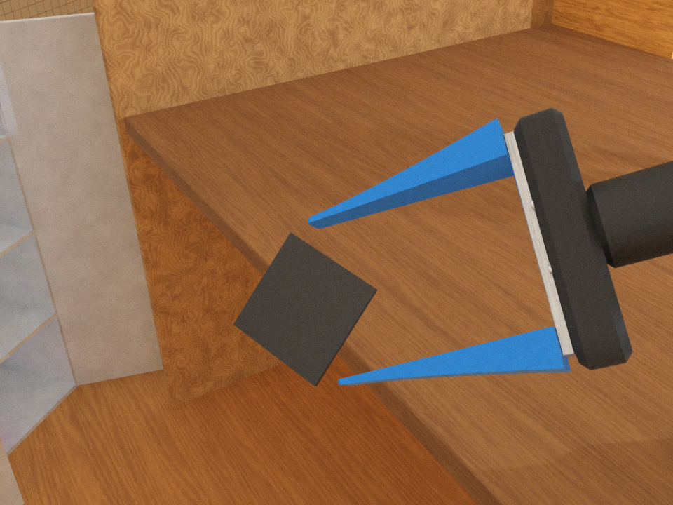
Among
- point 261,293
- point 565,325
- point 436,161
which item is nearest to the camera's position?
point 565,325

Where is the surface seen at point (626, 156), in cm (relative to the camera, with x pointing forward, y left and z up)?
(109.4, -41.8, 13.9)

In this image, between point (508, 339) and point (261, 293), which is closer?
point (508, 339)

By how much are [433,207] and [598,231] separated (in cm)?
61.8

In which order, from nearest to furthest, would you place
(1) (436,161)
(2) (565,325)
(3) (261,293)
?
(2) (565,325), (1) (436,161), (3) (261,293)

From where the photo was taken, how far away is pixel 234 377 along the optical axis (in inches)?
65.89

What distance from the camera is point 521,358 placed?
1.202ft

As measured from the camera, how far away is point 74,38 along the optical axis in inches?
51.81

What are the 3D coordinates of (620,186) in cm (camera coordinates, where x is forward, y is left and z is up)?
(36.3, -13.6, 3.1)

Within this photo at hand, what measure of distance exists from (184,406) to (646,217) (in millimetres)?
1393

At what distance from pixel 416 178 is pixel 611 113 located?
0.939 m

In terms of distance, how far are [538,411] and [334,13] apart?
3.143ft

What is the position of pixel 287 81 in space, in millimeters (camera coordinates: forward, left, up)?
(1414, 91, 319)

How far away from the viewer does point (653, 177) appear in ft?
1.174

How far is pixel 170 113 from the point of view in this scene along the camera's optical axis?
1290mm

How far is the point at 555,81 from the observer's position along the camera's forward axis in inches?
54.03

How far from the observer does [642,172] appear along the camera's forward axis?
36.5 centimetres

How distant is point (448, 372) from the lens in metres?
0.382

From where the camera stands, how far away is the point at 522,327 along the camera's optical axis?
0.760 metres

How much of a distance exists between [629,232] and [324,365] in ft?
0.567

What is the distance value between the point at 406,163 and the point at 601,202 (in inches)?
29.21

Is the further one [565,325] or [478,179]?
[478,179]

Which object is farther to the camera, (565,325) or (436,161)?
(436,161)
